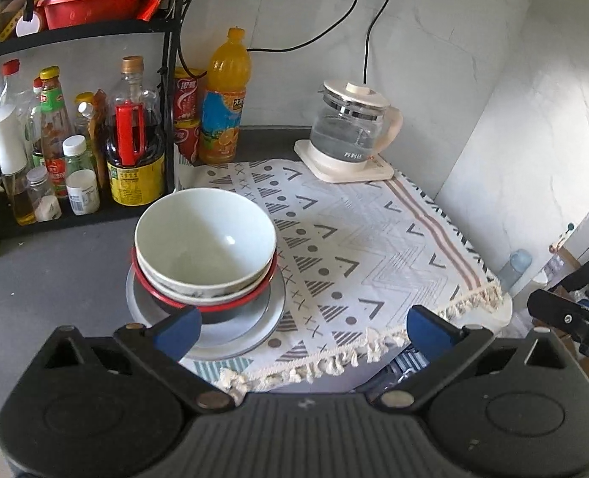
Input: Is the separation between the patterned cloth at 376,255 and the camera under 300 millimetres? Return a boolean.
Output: False
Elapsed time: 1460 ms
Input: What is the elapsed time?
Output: The elapsed time is 1460 ms.
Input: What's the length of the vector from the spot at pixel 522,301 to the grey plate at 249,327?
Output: 1219 millimetres
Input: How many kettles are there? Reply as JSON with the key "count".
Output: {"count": 1}
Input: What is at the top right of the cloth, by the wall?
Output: It is a glass electric kettle on a cream base.
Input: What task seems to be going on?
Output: The gripper seems to be stacking or moving bowls and plates on a counter.
